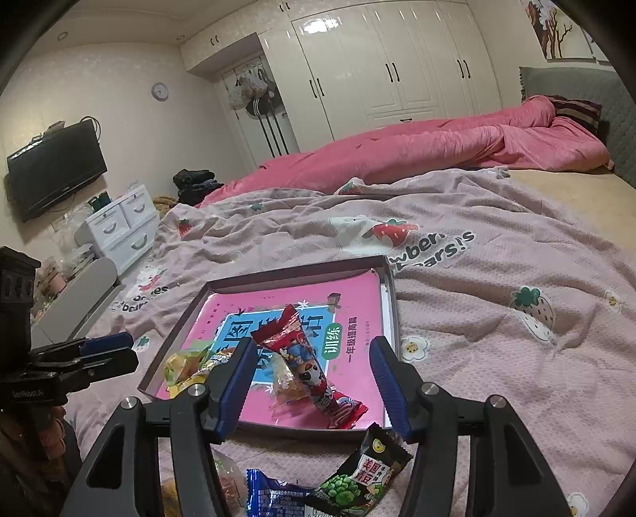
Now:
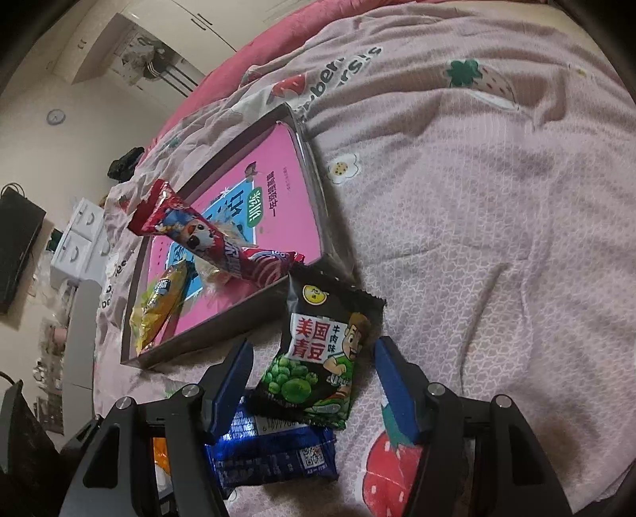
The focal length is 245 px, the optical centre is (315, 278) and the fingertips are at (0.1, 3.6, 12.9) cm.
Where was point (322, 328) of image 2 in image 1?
[376, 466]
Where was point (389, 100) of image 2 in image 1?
[467, 304]
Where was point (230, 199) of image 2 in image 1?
[308, 316]
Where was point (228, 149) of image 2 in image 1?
[318, 268]
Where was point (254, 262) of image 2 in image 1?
[339, 405]
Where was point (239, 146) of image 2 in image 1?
[329, 270]
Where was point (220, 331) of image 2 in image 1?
[277, 434]
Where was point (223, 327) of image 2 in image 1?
[284, 434]
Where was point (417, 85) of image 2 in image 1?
[490, 296]
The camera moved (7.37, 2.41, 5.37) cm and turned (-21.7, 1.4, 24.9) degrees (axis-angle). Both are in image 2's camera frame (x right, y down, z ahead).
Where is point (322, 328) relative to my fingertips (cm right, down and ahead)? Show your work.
Same point in image 1: (376, 466)
Lens distortion: too large to triangulate
Estimated depth ~ 10.6 cm
Right of the camera = (x - centre x) * depth / focal length = (322 - 315) * 10.6 / 245 = 0.3 cm
Down from the camera = (y - centre y) * depth / focal length = (328 - 278) * 10.6 / 245 = 2.2 cm
Offset = (right, down, depth) - fingertips = (0.3, 2.2, 10.6) - (0.1, 3.6, 12.9) = (0.2, -1.4, -2.3) cm
Is that point where the fingertips would close? no
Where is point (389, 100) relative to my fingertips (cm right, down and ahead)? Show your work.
Same point in image 1: (467, 304)
Lens distortion: too large to triangulate
Estimated depth ~ 15.8 cm
Right of the camera ~ 6.2 cm
Down from the camera ~ -14.9 cm
Offset = (right, down, depth) - fingertips = (6.2, -14.9, 15.8) - (0.1, 3.6, 12.9) = (6.1, -18.5, 2.9) cm
Is that point where the fingertips would close? no
